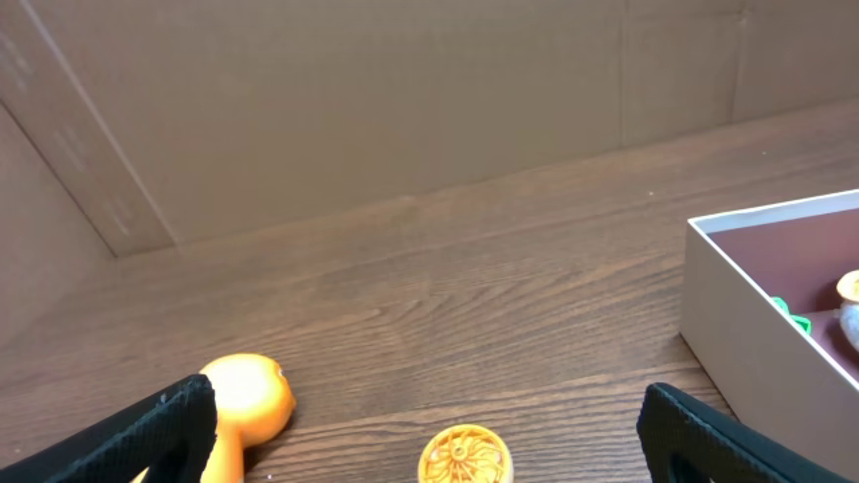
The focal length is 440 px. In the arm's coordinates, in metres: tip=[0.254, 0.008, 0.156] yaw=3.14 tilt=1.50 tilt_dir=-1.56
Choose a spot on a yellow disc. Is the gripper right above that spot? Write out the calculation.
Yellow disc: at (466, 454)
Going straight down, the gripper lands: below the picture
Gap right in the picture ≈ -0.010 m
Gap up in the picture ≈ 0.083 m
Picture right, in the arm's axes = (cos(yaw), sin(yaw)) = (cos(3.14), sin(3.14)) = (-1.000, 0.002)
Picture up, in the arm's axes = (-sin(yaw), cos(yaw)) = (-0.002, -1.000)
Move = gap right × picture right + gap up × picture up = -0.010 × (-1.000, 0.002) + 0.083 × (-0.002, -1.000) = (0.010, -0.083) m
Target = tip + move = (0.254, 0.008) + (0.010, -0.083) = (0.264, -0.075) m
Length of the move = √(0.010² + (-0.083)²) = 0.084 m
Lined up (within 0.02 m)? 0.084 ≥ 0.02, so no
